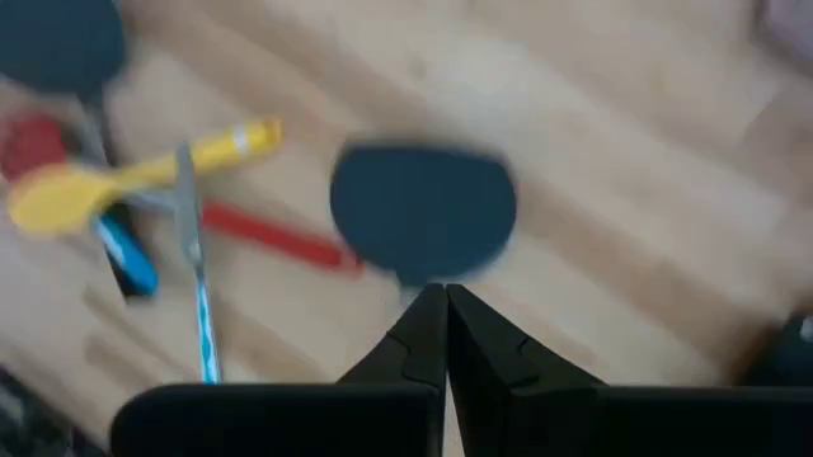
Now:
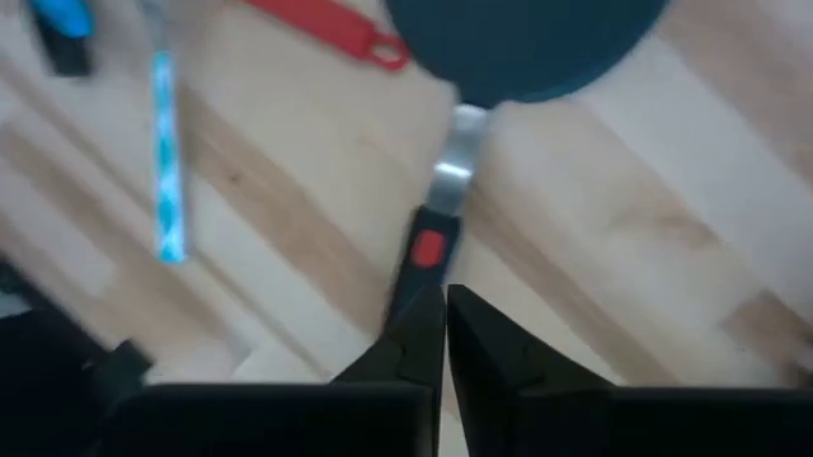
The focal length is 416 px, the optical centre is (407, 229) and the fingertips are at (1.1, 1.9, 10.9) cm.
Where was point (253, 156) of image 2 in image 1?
[270, 340]
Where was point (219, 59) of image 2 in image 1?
[239, 279]
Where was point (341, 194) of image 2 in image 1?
[331, 359]
